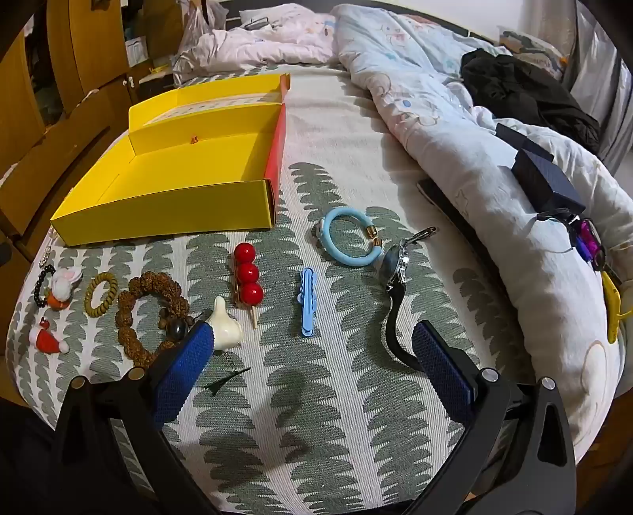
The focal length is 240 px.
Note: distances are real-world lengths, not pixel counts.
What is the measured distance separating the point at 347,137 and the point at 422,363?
375 mm

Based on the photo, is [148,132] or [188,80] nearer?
[148,132]

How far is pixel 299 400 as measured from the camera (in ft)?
0.515

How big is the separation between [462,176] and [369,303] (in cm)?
18.3

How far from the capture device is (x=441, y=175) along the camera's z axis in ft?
0.885

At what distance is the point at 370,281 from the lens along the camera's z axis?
21.6 centimetres

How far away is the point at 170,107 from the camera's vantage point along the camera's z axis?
0.487 meters

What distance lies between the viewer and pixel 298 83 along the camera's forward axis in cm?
60.5

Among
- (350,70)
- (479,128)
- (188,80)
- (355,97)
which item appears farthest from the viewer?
(188,80)

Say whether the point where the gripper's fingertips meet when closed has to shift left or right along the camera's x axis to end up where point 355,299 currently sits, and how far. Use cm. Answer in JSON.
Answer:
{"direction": "right", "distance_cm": 3.5}

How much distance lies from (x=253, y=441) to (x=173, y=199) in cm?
21.7

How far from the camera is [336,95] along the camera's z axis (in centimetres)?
52.7

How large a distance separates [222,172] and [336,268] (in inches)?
8.19

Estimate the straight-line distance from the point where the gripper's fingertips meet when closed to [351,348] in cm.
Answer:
6.9

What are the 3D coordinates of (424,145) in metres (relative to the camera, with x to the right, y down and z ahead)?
(0.157, -0.153, 0.293)

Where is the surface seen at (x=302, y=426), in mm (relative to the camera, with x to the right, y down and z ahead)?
(-7, 125, 146)

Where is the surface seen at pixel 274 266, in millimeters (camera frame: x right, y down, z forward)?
(-34, 11, 221)

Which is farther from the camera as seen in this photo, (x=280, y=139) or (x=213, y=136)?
(x=213, y=136)

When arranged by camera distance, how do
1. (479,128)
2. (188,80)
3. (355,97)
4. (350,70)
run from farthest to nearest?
(188,80) > (350,70) > (355,97) > (479,128)

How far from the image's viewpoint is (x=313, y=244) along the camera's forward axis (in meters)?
0.237

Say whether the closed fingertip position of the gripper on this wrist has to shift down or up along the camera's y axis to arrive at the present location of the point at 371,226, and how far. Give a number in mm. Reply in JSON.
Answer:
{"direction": "up", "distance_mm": 65}

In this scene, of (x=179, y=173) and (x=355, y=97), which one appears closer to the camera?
(x=179, y=173)

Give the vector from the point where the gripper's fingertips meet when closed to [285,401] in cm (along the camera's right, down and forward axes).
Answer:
(-2.1, 7.1, 2.7)

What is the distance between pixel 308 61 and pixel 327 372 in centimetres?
105.0

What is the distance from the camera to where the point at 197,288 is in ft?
0.685

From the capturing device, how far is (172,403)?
6.3 centimetres

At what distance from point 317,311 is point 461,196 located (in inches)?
8.01
